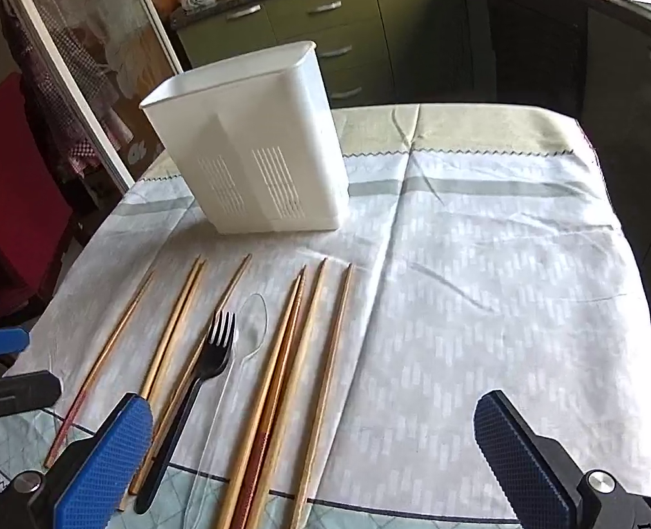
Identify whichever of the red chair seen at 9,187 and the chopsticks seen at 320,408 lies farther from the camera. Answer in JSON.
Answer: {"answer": "red chair"}
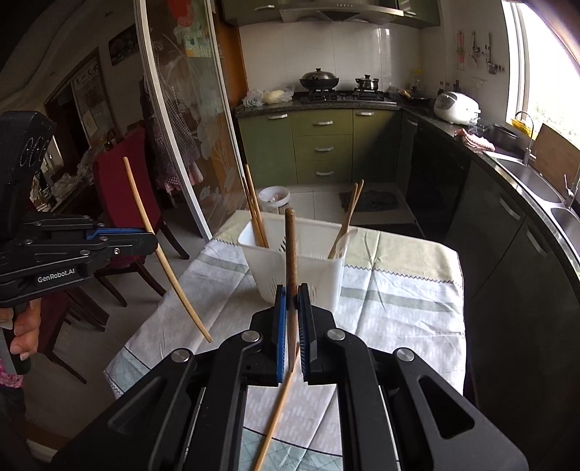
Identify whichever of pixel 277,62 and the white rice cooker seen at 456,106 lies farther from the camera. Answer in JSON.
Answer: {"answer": "pixel 277,62"}
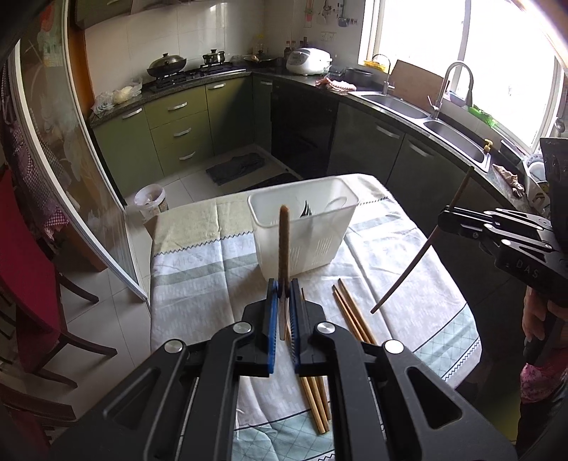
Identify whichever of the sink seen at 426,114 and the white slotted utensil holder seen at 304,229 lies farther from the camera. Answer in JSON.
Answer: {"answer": "sink"}
